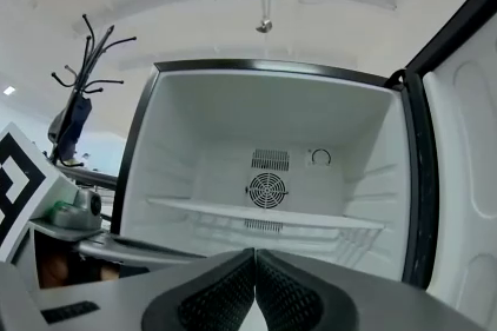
the round fan grille how wide
Round it.
Answer: 9 cm
Distance of the round fan grille from the lens? Round it.
Answer: 42 cm
